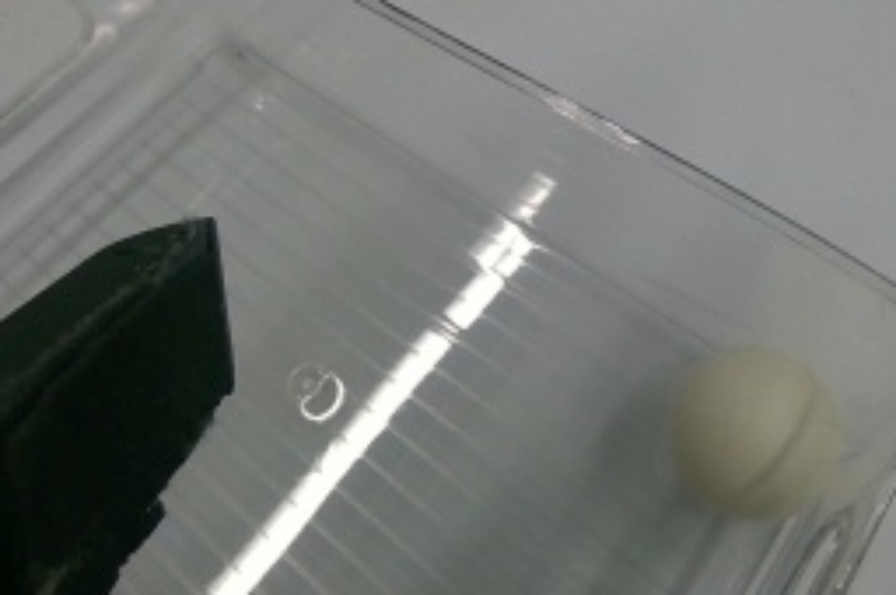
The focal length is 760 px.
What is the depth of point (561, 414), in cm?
21.6
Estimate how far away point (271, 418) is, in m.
0.224
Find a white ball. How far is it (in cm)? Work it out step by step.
Position in the image: (757, 432)
Edge pixels: (673, 432), (838, 432)
Span in the image = 838 - 673 = 165 px
Actual span ≈ 3.6 cm
Distance from the camera = focal length * actual span / span in the image = 760 * 3.6 / 165 = 16.6 cm
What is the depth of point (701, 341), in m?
0.223
